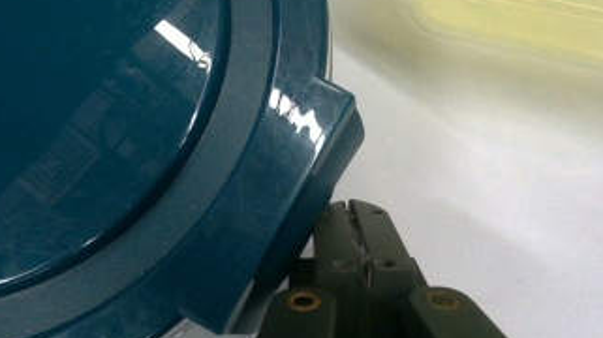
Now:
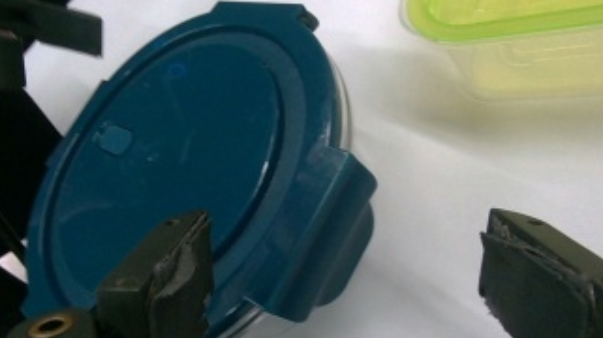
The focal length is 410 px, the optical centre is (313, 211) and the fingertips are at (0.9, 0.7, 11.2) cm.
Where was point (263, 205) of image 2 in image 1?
[198, 162]
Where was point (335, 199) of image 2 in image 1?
[321, 163]
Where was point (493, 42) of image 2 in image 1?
out of view
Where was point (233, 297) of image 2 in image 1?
[158, 310]
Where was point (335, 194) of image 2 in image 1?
[323, 156]
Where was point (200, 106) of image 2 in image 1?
out of view
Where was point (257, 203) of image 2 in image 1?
[186, 156]
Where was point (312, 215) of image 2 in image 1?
[293, 187]
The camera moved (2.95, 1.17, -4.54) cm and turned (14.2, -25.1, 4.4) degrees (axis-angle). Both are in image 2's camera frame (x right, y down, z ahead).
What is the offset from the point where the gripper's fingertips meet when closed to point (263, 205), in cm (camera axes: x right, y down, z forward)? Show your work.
In image 1: (198, 162)
Lens distortion: small
With the camera's turn undone = (198, 162) rotated by (-14.2, 25.1, -4.4) degrees = (382, 267)
Shift in x = 382 - 263 = 119 px
Pixels from centre = 382 - 313 = 69 px
Depth = (focal length * move right - pixels from centre * move ahead) / shift = (410 * 2.95 - 69 * (-4.54)) / 119 = (1209.5 - (-313.26)) / 119 = 1522.76 / 119 = 12.8 cm
Right of the camera = (x - centre x) * depth / focal length = (263 - 313) * 12.8 / 410 = -1.6 cm
Down from the camera = (y - centre y) * depth / focal length = (205 - 211) * 12.8 / 410 = -0.2 cm
From the fingertips = (right, down, depth) - fingertips = (-1.6, -0.2, 12.8) - (0.9, 0.7, 11.2) = (-2.5, -0.9, 1.6) cm
Is that point where the fingertips would close? no
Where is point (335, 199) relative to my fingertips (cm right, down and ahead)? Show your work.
In image 1: (321, 163)
Lens distortion: small
With the camera's turn undone = (321, 163) rotated by (-14.2, 25.1, -4.4) degrees = (516, 259)
Shift in x = 516 - 335 = 181 px
Pixels from centre = 516 - 313 = 203 px
Depth = (focal length * move right - pixels from centre * move ahead) / shift = (410 * 2.95 - 203 * (-4.54)) / 181 = (1209.5 - (-921.62)) / 181 = 2131.12 / 181 = 11.8 cm
Right of the camera = (x - centre x) * depth / focal length = (335 - 313) * 11.8 / 410 = 0.6 cm
Down from the camera = (y - centre y) * depth / focal length = (199 - 211) * 11.8 / 410 = -0.3 cm
From the fingertips = (right, down, depth) - fingertips = (0.6, -0.3, 11.8) - (0.9, 0.7, 11.2) = (-0.3, -1.0, 0.6) cm
Is that point where the fingertips would close? maybe
